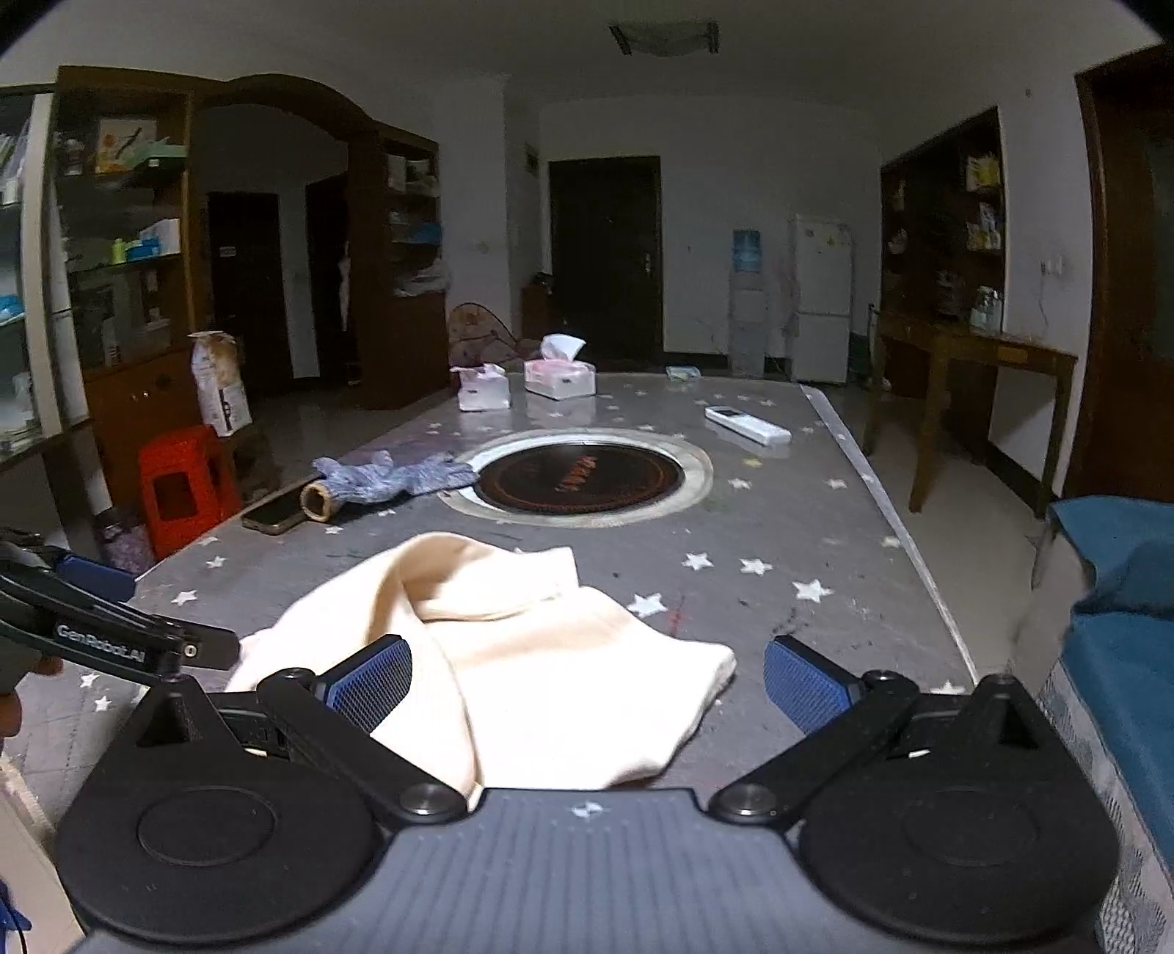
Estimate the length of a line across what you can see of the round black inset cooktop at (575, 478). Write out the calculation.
Actual size: about 23.3 cm
Edge pixels: (477, 484), (682, 472)
Apparent size = sqrt((682 - 477)^2 + (484 - 472)^2) = 205 px
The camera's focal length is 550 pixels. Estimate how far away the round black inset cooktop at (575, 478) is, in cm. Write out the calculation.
Depth = focal length * actual size / apparent size = 550 * 23.3 / 205 = 62.5 cm
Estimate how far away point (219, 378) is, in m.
1.847
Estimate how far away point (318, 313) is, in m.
4.212
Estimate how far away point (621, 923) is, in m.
0.038
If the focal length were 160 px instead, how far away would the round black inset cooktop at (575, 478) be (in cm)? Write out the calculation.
Depth = focal length * actual size / apparent size = 160 * 23.3 / 205 = 18.2 cm
